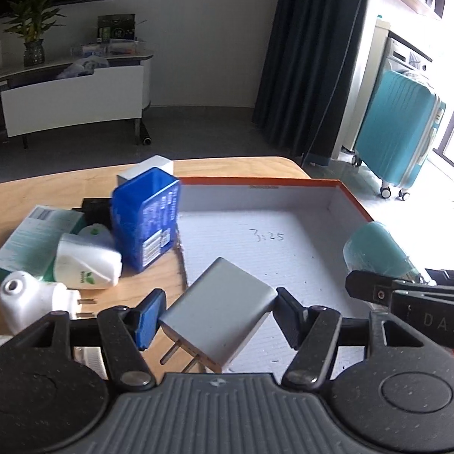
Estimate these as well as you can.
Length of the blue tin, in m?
0.108
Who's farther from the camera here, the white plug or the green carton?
green carton
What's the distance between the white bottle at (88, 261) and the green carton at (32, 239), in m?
0.077
